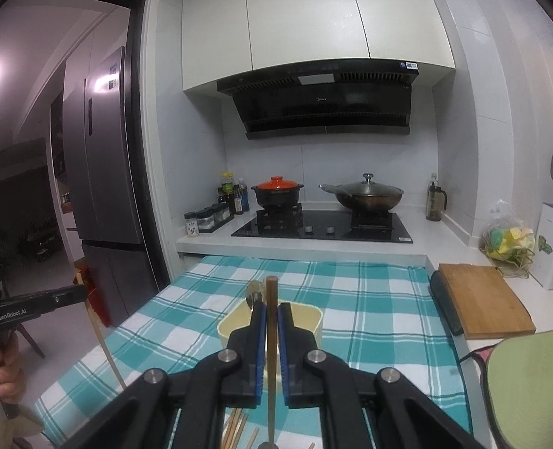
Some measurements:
In the real scene, the teal checked tablecloth at (x=371, y=299) and the orange-lidded pot at (x=277, y=192) are separated by 63.2 cm, point to point.
In the real scene, the fridge at (x=103, y=170) and the holder at (x=307, y=318) are separated by 120.9 cm, point to point.
In the real scene, point (x=429, y=199) and the wok at (x=366, y=196) are separated by 47.8 cm, point to point.
In the real scene, point (x=223, y=108) and point (x=242, y=117) are separated by 28.0 cm, point to point.
In the real scene, point (x=405, y=250) and point (x=250, y=236) are separated by 61.5 cm, point to point.
In the real scene, point (x=333, y=131) and point (x=254, y=256) are separated by 78.8 cm, point to point.
